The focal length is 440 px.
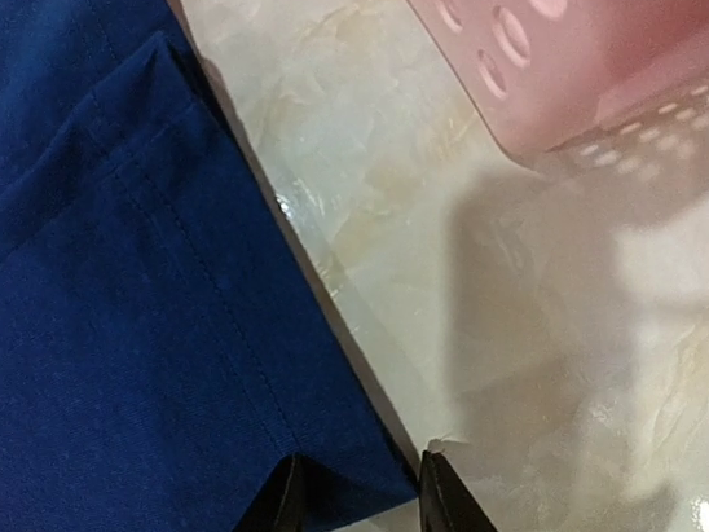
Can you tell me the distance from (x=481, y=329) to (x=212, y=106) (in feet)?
0.270

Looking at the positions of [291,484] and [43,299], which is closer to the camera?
[291,484]

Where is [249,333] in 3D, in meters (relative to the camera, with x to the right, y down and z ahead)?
(-0.024, 0.015, 0.098)

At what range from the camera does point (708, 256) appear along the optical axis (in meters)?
0.090

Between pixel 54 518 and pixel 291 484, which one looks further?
pixel 54 518

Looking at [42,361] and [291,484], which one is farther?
[42,361]

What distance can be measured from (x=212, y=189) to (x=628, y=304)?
103 millimetres

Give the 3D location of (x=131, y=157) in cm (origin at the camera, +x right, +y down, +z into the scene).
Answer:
(-5.6, -2.7, 9.8)

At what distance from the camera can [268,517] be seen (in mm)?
68

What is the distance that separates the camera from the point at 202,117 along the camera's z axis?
9.6 centimetres

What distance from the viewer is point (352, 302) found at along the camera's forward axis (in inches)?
3.87

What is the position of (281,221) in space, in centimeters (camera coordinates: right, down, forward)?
(-1.7, -1.0, 9.9)

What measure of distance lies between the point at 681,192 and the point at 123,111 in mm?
145

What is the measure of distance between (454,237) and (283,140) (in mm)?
45

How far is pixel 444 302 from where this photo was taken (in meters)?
0.097

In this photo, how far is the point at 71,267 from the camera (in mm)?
101

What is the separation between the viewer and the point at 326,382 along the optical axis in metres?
0.097

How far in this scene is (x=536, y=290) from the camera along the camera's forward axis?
9.5 cm

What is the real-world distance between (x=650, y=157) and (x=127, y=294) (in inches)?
5.31

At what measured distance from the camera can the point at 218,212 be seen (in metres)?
0.097

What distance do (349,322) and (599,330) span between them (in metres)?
0.060
